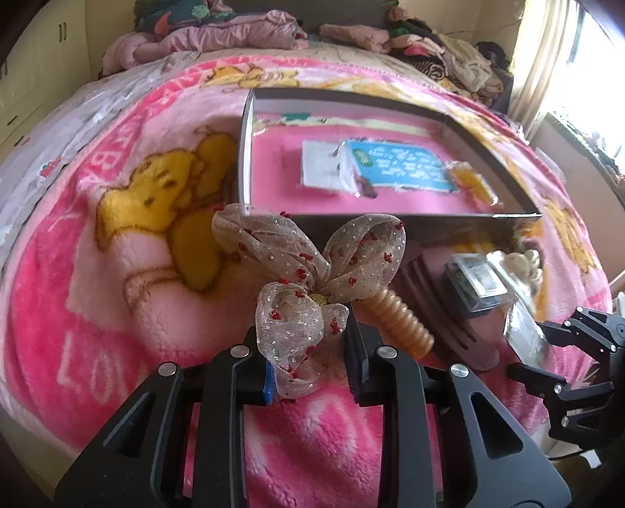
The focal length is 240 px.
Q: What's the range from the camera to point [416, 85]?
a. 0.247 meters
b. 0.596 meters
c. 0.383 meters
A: b.
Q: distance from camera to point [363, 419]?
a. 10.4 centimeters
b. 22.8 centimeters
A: a.
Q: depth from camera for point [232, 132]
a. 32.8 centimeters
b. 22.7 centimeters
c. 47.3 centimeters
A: b.
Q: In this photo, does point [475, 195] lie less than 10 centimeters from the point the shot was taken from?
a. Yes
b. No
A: b.
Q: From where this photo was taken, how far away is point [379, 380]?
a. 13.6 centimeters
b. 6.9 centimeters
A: b.
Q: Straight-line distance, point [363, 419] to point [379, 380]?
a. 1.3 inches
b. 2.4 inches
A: b.
